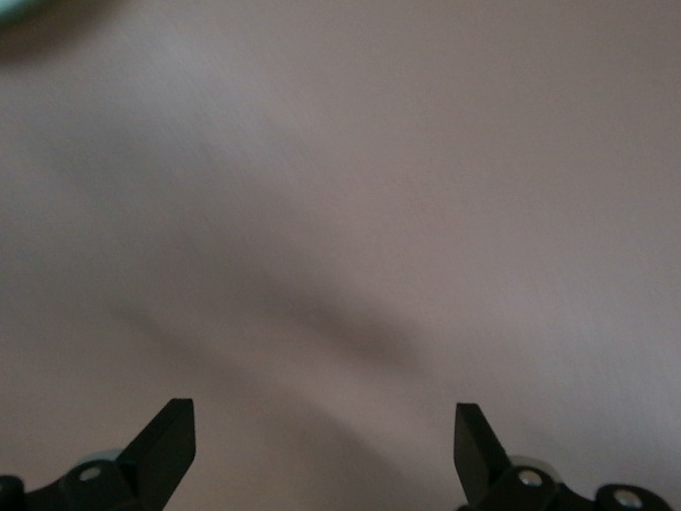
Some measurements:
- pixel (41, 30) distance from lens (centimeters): 22.9
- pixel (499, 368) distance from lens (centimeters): 20.9
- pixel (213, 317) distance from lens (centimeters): 22.3
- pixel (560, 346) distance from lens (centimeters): 20.6
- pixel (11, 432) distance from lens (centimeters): 23.7
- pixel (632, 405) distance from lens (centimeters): 20.3
